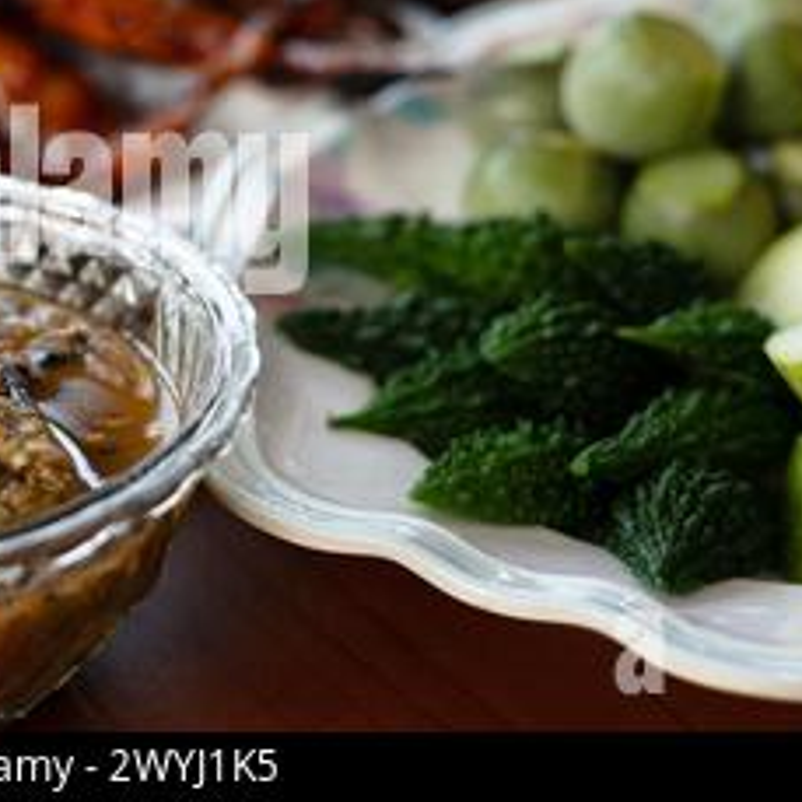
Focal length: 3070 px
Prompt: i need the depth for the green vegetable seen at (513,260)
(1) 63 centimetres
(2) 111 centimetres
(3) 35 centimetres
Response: 1

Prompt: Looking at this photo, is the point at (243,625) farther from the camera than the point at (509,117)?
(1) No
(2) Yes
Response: 1

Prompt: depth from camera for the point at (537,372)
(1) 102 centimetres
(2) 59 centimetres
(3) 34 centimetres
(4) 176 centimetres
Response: 2

